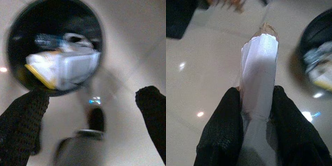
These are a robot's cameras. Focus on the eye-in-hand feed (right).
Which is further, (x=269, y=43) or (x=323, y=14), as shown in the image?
(x=323, y=14)

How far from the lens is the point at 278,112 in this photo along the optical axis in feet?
0.223

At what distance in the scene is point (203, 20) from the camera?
0.817 m

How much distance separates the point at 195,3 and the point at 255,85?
0.936 metres

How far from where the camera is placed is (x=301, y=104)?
58.8cm

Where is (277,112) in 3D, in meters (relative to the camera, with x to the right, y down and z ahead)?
(0.014, 0.014, 0.068)

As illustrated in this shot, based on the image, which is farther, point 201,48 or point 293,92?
point 201,48

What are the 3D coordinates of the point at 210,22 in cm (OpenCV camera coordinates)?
(-22.0, -34.7, 80.2)

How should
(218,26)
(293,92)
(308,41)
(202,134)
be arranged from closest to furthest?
(202,134)
(308,41)
(293,92)
(218,26)

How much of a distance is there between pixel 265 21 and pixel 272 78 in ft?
2.220

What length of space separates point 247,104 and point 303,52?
384 mm

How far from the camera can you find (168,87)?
0.808m

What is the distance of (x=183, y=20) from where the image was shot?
0.802 metres

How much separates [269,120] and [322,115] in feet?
1.892

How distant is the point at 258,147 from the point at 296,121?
0.77 inches

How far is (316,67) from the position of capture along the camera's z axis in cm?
44.2

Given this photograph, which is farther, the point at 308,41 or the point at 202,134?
the point at 308,41

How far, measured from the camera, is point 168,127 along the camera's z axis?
0.766 m

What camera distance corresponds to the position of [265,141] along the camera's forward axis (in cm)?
6.2

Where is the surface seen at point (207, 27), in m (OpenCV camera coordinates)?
(-0.239, -0.320, 0.803)

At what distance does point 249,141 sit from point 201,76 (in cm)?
74.7

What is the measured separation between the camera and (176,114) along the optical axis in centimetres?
76.7

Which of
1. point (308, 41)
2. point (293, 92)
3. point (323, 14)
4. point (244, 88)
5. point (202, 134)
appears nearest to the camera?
point (202, 134)
